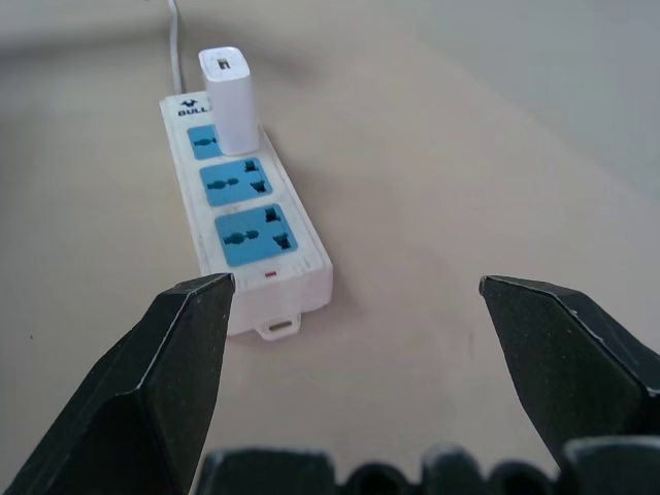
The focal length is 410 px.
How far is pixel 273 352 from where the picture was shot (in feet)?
0.623

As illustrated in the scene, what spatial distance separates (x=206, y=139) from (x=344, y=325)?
0.132 m

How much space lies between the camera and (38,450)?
2.13 inches

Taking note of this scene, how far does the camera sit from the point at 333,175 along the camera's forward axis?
0.270 meters

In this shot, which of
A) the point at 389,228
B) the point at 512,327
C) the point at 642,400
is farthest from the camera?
the point at 389,228

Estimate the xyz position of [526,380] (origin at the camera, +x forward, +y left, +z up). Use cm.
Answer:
(8.3, -4.2, -2.7)

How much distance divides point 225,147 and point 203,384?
6.62 inches

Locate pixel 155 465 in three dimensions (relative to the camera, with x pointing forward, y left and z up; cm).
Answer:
(6.2, 2.6, -3.4)

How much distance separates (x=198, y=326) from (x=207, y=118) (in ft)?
0.657

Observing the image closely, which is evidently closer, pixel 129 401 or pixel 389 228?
pixel 129 401

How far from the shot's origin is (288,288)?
0.580 feet

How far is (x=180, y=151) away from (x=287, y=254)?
9.7 cm

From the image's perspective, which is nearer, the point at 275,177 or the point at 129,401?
the point at 129,401

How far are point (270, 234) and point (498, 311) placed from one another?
11.5 centimetres

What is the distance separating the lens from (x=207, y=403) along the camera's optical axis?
0.267 ft

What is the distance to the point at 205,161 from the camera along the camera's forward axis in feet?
0.730

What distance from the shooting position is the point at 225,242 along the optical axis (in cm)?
18.6

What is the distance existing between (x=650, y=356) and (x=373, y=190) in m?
0.210

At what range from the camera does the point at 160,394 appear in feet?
0.200

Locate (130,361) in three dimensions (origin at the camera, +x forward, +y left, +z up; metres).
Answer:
(0.062, 0.030, -0.017)

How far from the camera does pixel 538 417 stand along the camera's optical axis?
7.8 centimetres

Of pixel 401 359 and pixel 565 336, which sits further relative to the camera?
pixel 401 359

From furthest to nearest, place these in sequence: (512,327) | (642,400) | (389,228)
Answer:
(389,228) → (512,327) → (642,400)
